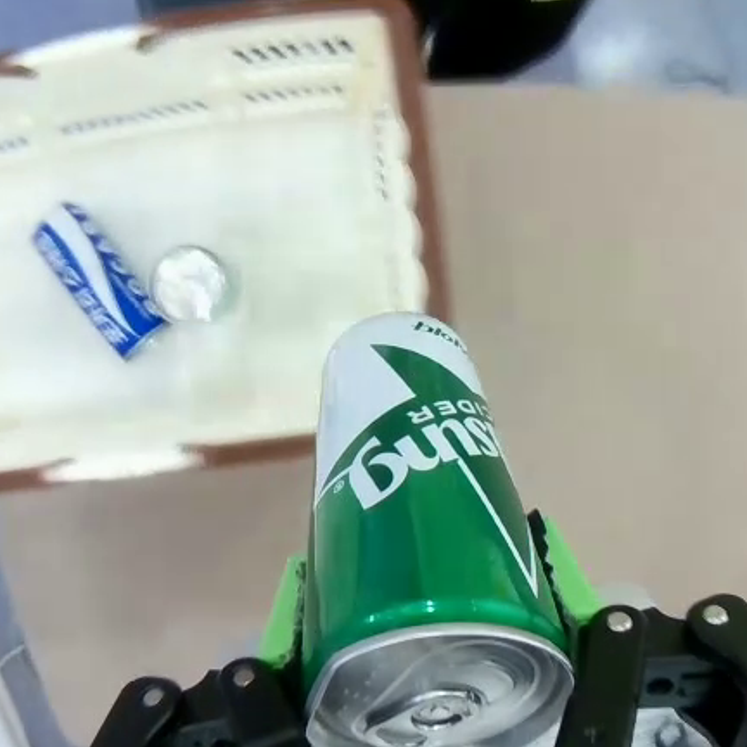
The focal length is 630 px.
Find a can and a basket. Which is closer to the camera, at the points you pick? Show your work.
Can: pixel (440, 670), depth ≈ 9.8 cm
Basket: pixel (251, 134), depth ≈ 49.5 cm
Depths: 9.8 < 49.5
Closer to the camera: can
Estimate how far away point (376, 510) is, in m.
0.120
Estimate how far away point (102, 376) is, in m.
0.501
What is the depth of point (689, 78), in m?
1.245
